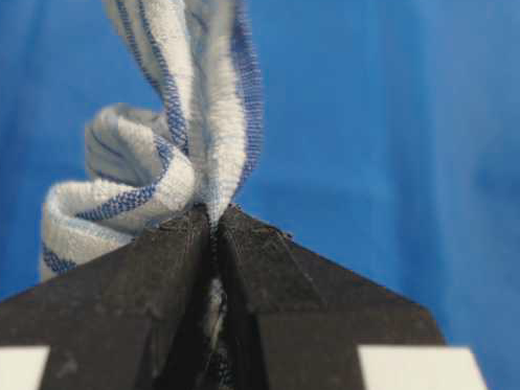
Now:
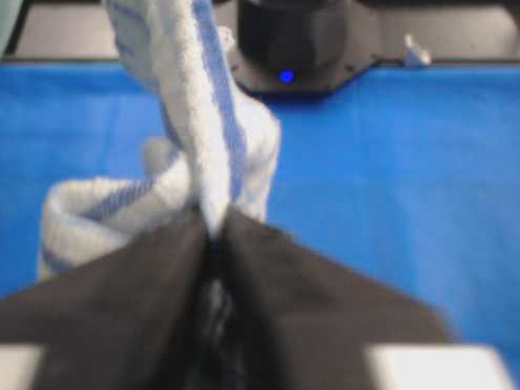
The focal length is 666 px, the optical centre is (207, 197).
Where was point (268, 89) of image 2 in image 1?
out of view
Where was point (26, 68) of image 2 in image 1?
out of view
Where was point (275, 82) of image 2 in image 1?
out of view
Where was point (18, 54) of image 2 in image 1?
out of view
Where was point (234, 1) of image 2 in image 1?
out of view
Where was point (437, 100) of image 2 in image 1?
out of view
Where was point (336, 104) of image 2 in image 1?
out of view
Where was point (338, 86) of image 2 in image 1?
out of view
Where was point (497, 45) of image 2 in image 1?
out of view
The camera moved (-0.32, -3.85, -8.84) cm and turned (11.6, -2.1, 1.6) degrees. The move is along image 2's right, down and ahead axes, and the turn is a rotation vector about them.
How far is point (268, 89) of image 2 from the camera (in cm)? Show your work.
Match in image 1: out of view, so can't triangulate
Depth by eye ≈ 72.3 cm
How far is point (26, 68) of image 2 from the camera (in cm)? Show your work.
Match in image 1: out of view, so can't triangulate
Depth by eye ≈ 78.9 cm
